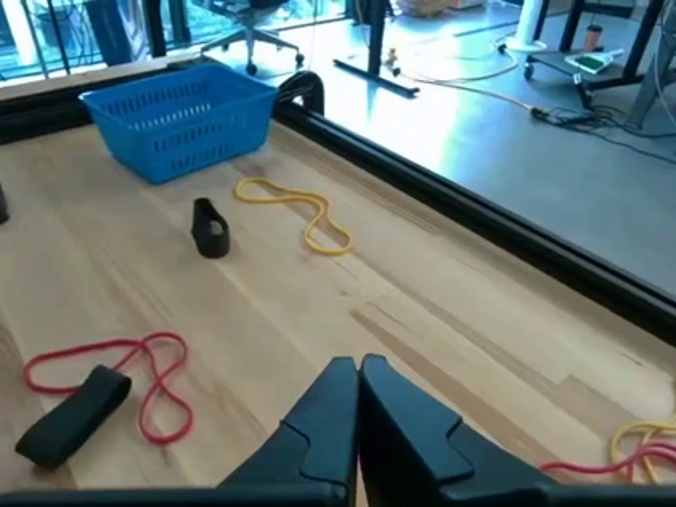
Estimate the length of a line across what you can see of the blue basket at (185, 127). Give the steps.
Physical size: about 16.0 cm
Opposite edges: (105, 142), (273, 100)
Size in pixels = sqrt((273 - 105)^2 + (142 - 100)^2) = 173 px
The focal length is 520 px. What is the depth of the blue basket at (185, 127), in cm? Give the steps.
Depth = focal length * physical size / size in pixels = 520 * 16.0 / 173 = 48.1 cm
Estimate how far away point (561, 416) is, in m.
0.274
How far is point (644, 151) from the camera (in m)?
2.454
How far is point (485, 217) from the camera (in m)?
0.402
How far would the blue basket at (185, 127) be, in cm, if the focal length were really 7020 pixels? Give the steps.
Depth = focal length * physical size / size in pixels = 7020 * 16.0 / 173 = 649.2 cm
